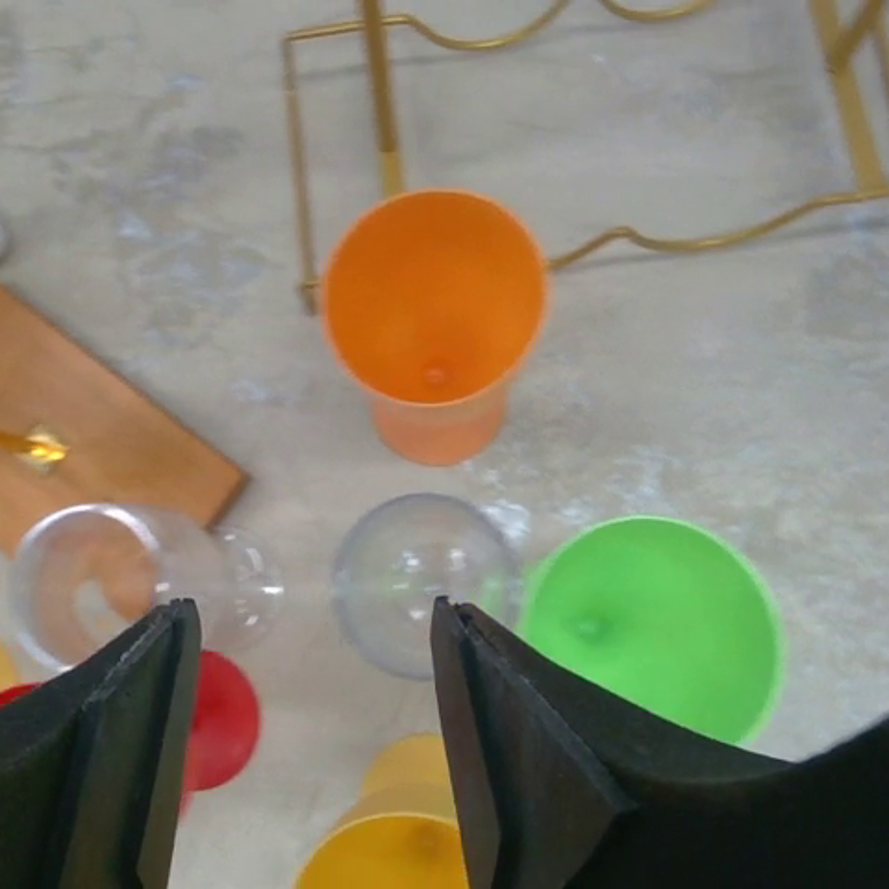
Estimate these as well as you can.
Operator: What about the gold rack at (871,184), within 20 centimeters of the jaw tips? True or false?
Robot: False
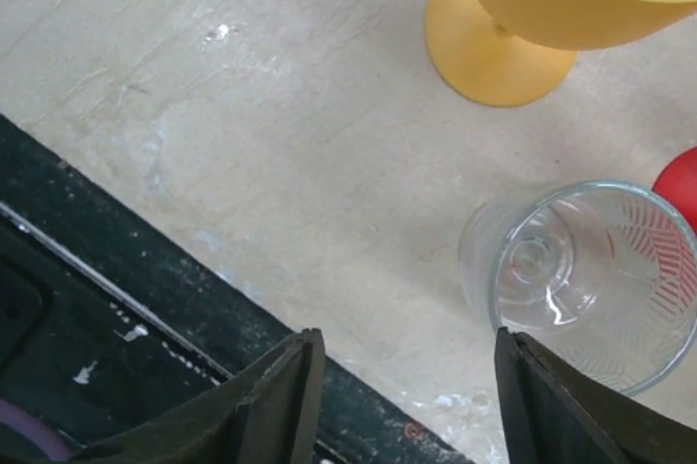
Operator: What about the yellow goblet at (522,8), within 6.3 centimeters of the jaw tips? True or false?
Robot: False
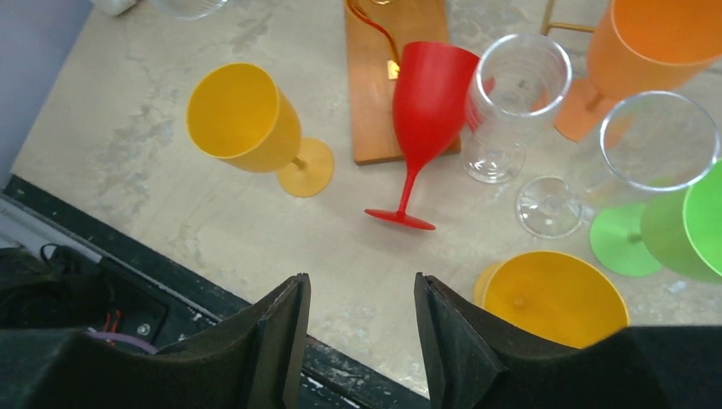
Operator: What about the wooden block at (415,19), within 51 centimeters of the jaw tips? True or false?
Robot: True
